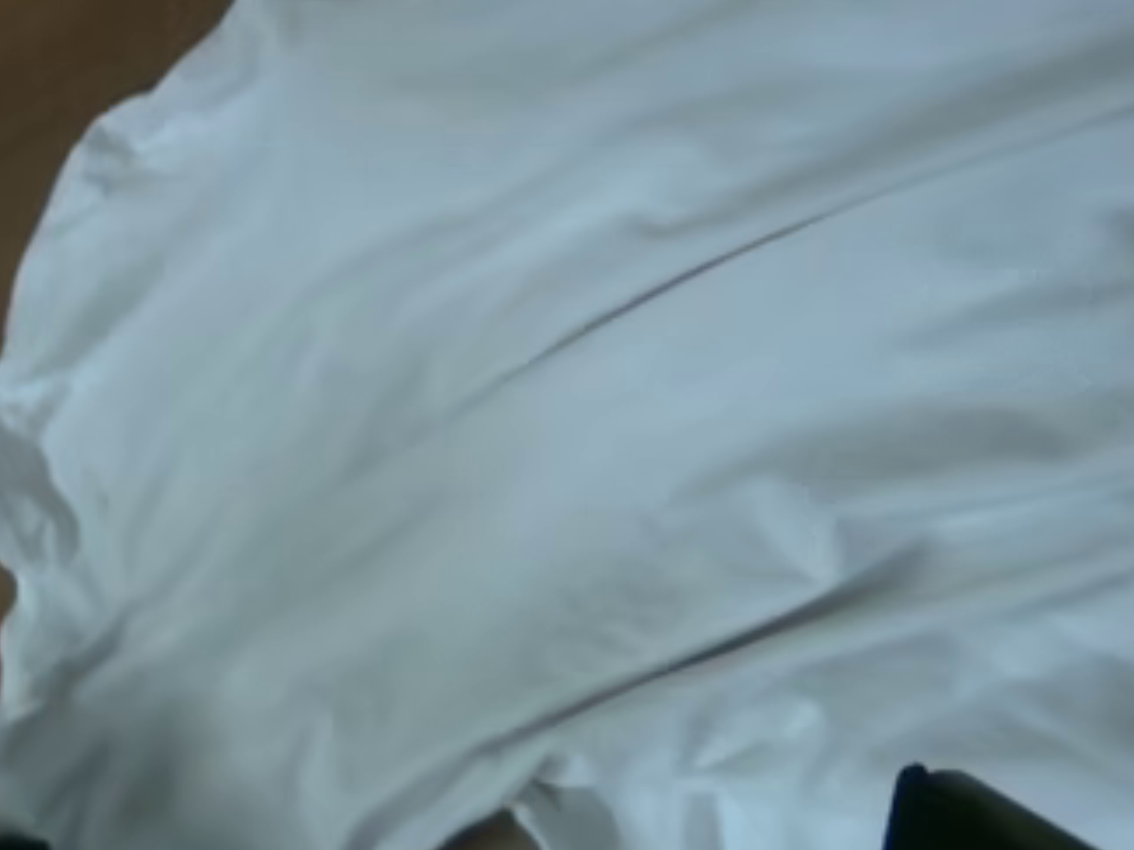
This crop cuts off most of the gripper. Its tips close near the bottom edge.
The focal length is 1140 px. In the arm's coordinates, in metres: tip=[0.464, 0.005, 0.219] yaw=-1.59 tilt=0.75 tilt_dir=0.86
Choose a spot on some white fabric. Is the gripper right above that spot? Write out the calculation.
White fabric: pixel (782, 351)
Spot straight below the gripper: (974, 563)
Gap right in the image: about -0.049 m
Gap up in the image: about 0.054 m
Image right, in the arm's axes = (cos(yaw), sin(yaw)) = (cos(-1.59), sin(-1.59)) = (-0.019, -1.000)
Image up, in the arm's axes = (-sin(yaw), cos(yaw)) = (1.000, -0.019)
Move = gap right * image right + gap up * image up = -0.049 * (-0.019, -1.000) + 0.054 * (1.000, -0.019) = (0.055, 0.048) m
Goal = tip + move = (0.464, 0.005) + (0.055, 0.048) = (0.519, 0.053) m
Length of the move = sqrt(0.055^2 + 0.048^2) = 0.073 m
Lined up (within 0.02 m)? 0.073 >= 0.02, so no
